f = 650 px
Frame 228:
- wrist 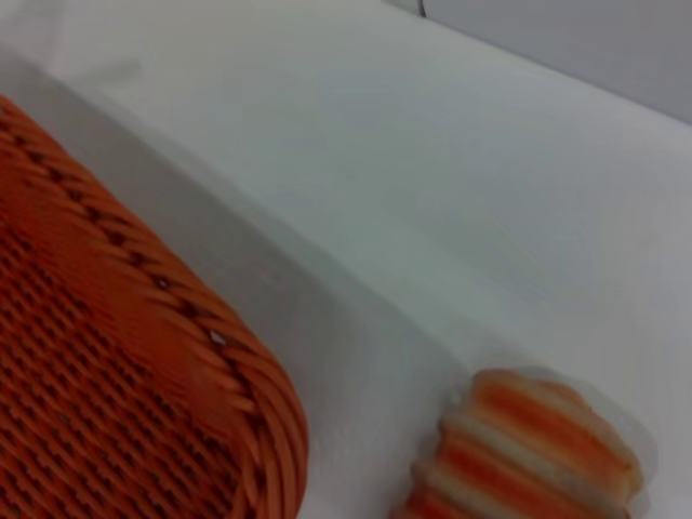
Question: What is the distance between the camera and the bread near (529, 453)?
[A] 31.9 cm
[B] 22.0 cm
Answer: [B]

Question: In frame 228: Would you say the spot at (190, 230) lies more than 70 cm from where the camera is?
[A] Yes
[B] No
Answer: [B]

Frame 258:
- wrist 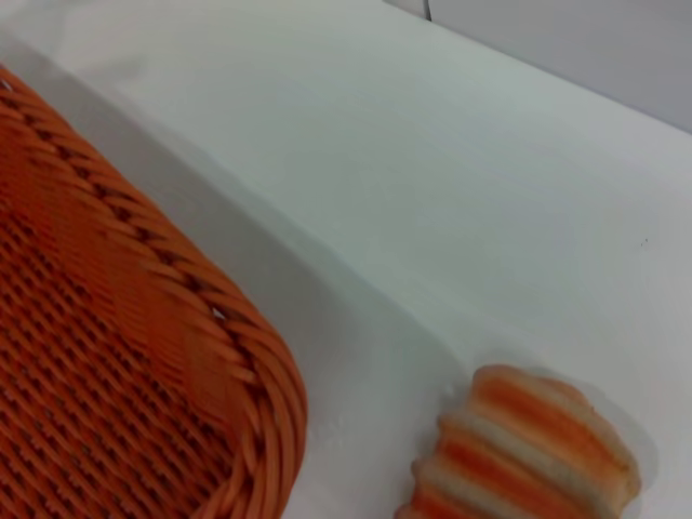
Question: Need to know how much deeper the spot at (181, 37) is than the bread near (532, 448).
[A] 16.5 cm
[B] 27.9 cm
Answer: [A]

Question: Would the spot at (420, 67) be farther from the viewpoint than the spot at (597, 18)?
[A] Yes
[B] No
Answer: [A]

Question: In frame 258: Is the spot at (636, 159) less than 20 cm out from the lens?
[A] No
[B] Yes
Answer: [A]

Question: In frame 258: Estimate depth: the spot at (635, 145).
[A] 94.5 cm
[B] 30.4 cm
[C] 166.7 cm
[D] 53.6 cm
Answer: [B]

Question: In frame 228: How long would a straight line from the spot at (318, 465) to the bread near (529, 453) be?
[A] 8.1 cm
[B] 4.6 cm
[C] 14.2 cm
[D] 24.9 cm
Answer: [A]

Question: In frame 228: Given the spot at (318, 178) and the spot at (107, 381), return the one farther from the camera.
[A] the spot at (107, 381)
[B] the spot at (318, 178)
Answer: [B]

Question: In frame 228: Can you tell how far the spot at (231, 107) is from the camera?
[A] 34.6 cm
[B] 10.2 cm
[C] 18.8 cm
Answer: [A]

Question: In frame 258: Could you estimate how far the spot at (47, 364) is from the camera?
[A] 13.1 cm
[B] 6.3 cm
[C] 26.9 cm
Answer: [C]

